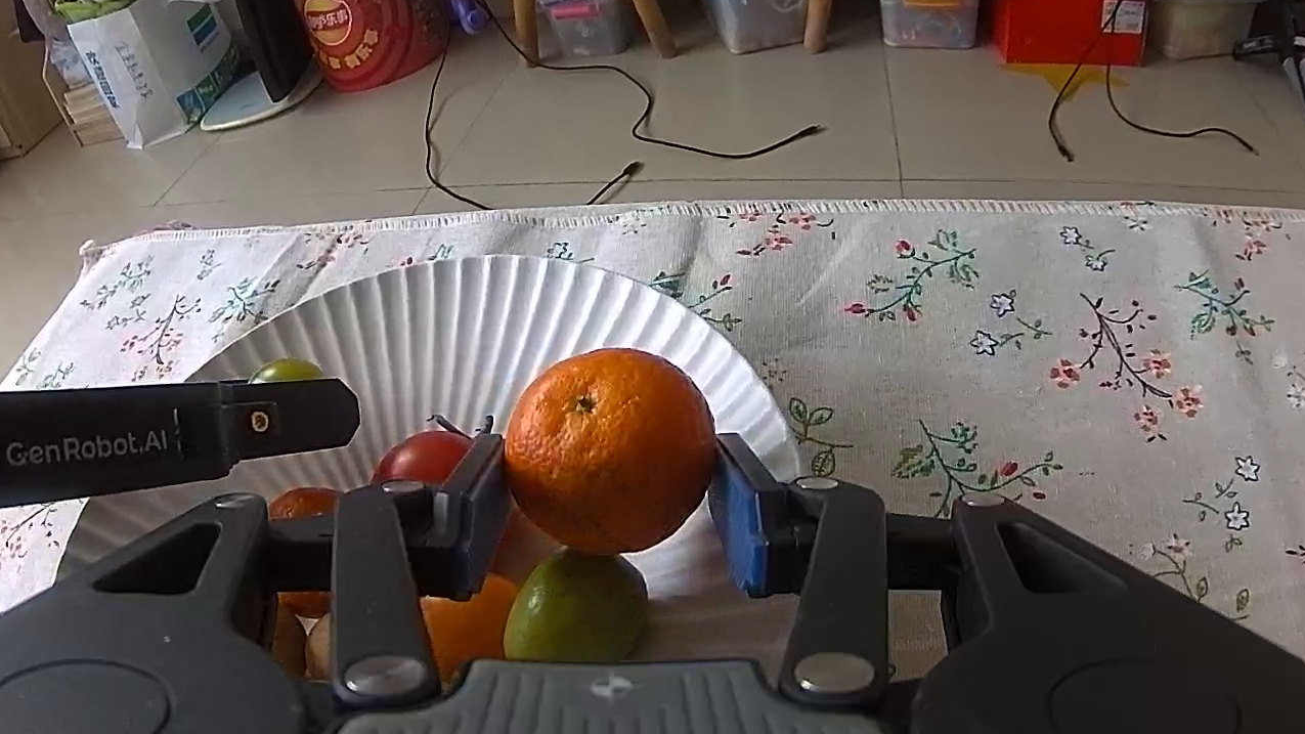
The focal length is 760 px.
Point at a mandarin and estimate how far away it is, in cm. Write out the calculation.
Pixel: (611, 440)
Edge pixels: (506, 451), (714, 451)
Size in pixels = 714 - 506 = 208 px
Physical size ~ 3.7 cm
Depth = focal length * physical size / size in pixels = 760 * 3.7 / 208 = 13.5 cm
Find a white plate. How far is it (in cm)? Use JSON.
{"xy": [451, 339], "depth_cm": 23.1}
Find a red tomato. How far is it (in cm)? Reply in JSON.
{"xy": [429, 455], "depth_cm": 18.0}
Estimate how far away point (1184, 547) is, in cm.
15.3
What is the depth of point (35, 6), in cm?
120.0
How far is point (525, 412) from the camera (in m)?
0.135
